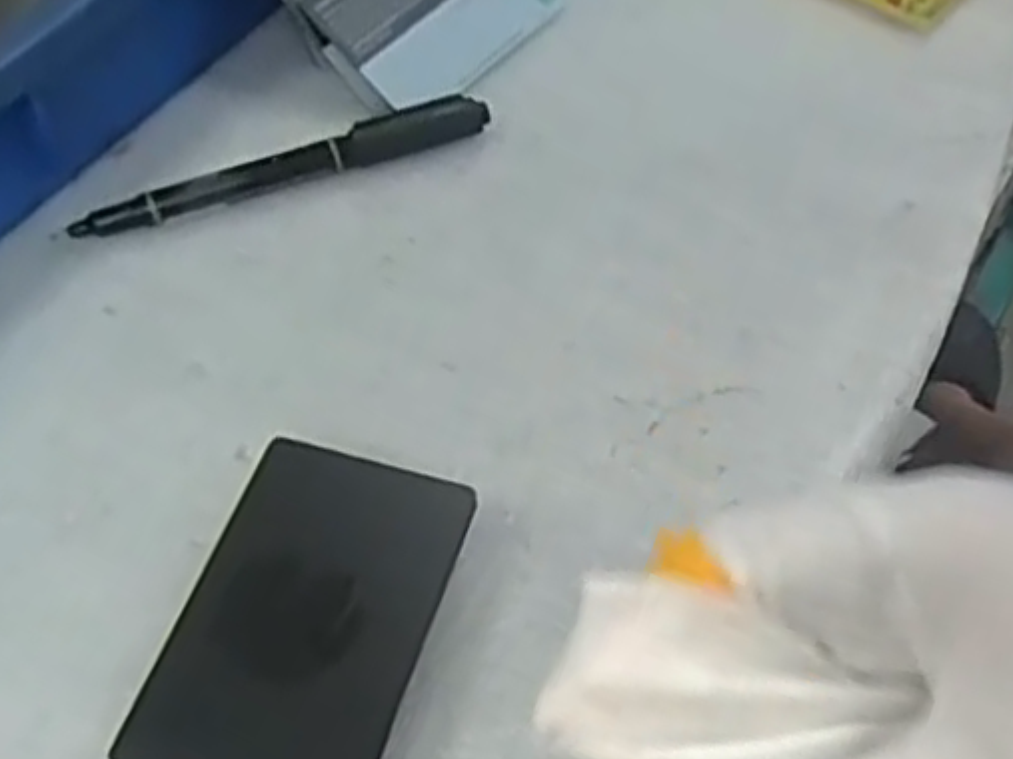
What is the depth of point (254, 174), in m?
0.362
